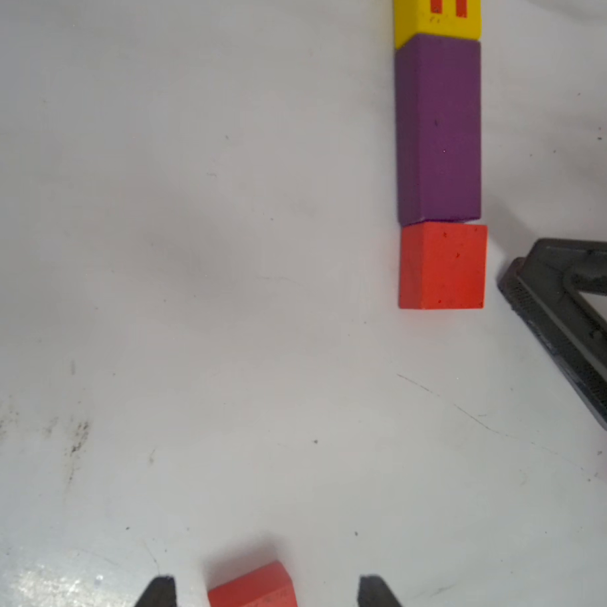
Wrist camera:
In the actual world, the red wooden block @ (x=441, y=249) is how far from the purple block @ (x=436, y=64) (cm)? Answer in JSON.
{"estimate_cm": 6}
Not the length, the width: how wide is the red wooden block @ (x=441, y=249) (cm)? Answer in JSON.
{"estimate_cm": 3}
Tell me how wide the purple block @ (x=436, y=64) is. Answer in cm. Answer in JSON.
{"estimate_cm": 3}
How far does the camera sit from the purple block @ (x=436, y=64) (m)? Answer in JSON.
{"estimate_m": 0.16}
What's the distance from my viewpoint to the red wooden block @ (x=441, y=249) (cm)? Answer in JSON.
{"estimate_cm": 16}
